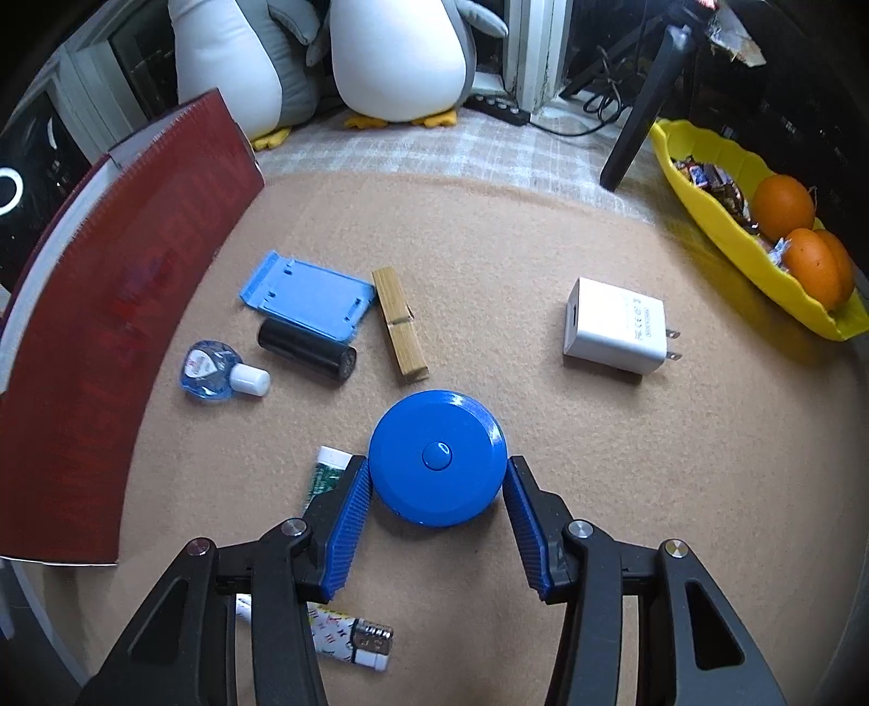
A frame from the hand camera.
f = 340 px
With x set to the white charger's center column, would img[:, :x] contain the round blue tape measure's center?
yes
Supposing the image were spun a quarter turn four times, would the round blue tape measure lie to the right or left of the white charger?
left
